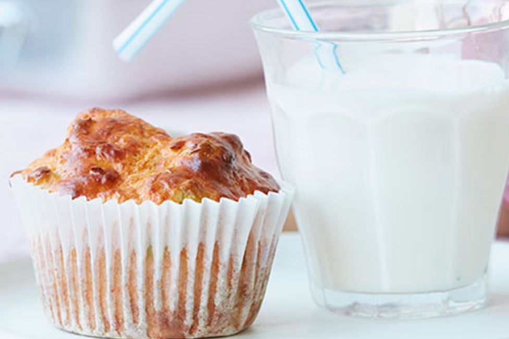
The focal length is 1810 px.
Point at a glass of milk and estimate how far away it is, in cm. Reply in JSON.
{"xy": [396, 145], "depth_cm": 48.7}
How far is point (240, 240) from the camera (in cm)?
47.7
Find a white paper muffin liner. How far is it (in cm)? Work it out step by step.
Position in the image: (152, 263)
Endpoints: (33, 258), (269, 265)
Size in the image = √((269 − 33)² + (265 − 258)²) = 236 px
True size ≈ 6.2 cm
Distance from the camera = focal length × true size / size in the image = 1810 × 6.2 / 236 = 47.6 cm
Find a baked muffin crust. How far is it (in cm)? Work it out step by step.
Position in the image: (145, 164)
Endpoints: (16, 173), (273, 177)
Size in the image = √((273 − 16)² + (177 − 173)²) = 257 px
True size ≈ 6.8 cm
Distance from the camera = focal length × true size / size in the image = 1810 × 6.8 / 257 = 47.9 cm
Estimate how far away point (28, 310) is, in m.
0.50
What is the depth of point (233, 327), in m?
0.48
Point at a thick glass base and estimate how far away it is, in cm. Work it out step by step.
Position in the image: (403, 302)
Endpoints: (317, 303), (486, 300)
Size in the image = √((486 − 317)² + (303 − 300)²) = 169 px
True size ≈ 4.7 cm
Distance from the camera = focal length × true size / size in the image = 1810 × 4.7 / 169 = 50.3 cm
